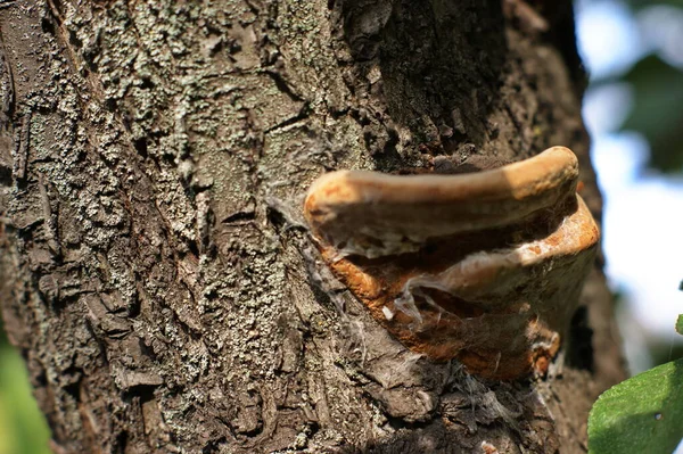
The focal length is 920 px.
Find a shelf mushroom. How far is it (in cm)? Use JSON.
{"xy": [463, 256], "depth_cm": 24.2}
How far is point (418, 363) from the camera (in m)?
0.254
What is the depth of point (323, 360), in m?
0.259
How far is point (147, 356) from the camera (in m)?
0.273
